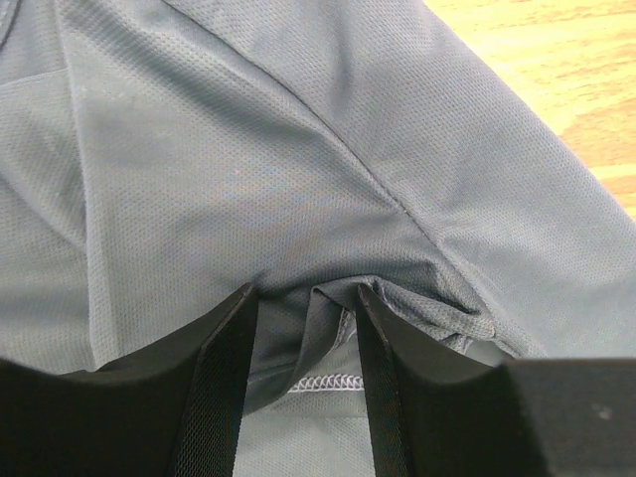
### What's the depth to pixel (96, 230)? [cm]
That's 12.8 centimeters.

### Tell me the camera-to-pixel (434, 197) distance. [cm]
That's 15.0 centimeters.

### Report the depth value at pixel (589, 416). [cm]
It's 3.0 centimeters away.

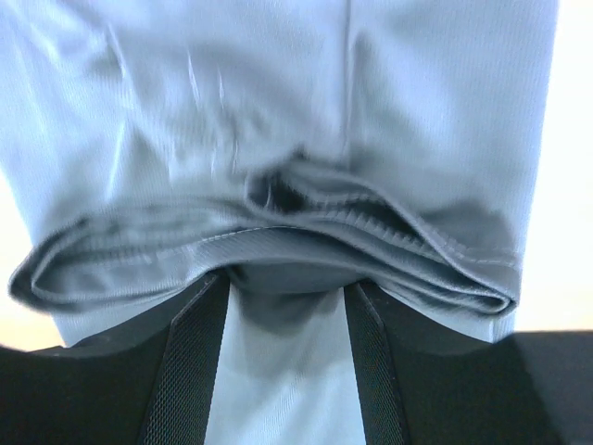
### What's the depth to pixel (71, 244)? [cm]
That's 16.5 centimeters.

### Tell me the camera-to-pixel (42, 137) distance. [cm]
That's 14.7 centimeters.

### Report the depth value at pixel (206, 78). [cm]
It's 12.5 centimeters away.

